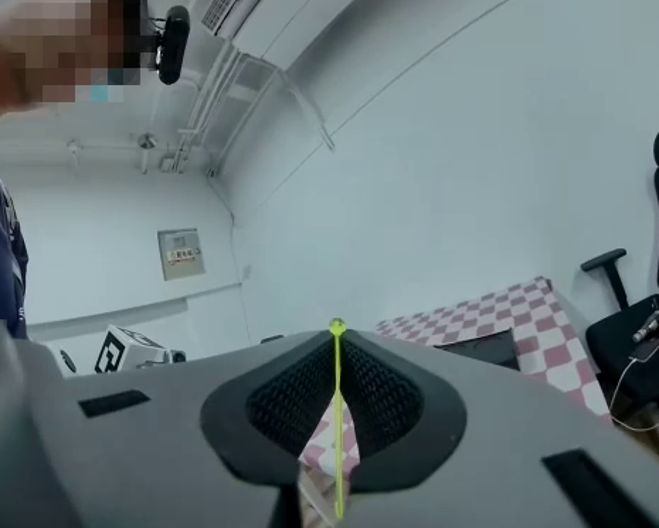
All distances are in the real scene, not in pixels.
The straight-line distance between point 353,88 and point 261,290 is 2.17 meters.
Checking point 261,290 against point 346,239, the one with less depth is point 346,239.
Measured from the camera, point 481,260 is 0.97 meters away.
